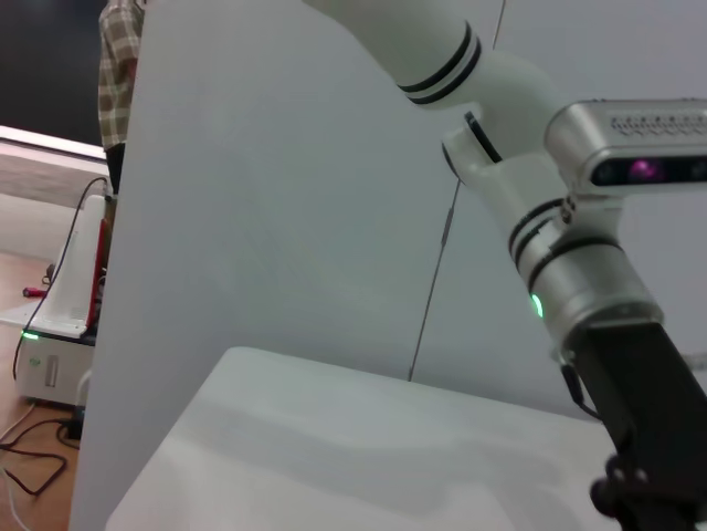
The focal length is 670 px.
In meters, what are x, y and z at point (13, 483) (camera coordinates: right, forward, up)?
(-0.777, 1.511, -0.484)

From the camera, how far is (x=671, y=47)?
70.5 cm

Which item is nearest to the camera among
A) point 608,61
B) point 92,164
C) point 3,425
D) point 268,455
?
point 268,455

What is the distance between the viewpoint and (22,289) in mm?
2664

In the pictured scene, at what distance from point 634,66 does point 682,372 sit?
0.455 metres

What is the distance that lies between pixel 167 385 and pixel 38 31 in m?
3.920

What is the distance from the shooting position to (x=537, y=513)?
52.8cm

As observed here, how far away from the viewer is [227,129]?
2.405 ft

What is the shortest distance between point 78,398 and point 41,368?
0.134 metres

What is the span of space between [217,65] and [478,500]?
50.7 centimetres

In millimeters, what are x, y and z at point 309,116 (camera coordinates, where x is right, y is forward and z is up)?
(-55, 726, 164)

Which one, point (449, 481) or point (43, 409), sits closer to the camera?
point (449, 481)

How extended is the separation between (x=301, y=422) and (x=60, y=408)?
1.510 m

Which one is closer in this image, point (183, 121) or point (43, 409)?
point (183, 121)

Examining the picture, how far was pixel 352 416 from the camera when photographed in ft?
2.082

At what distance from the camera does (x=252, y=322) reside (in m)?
0.768

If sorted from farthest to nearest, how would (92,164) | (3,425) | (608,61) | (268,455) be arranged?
(92,164) → (3,425) → (608,61) → (268,455)

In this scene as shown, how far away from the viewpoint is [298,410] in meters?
0.619

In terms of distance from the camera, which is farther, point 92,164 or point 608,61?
point 92,164

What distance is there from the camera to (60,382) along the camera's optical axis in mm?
1831

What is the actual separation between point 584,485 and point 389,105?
16.58 inches

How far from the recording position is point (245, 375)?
66.7 centimetres

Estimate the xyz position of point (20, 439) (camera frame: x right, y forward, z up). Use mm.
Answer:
(-847, 1681, -428)
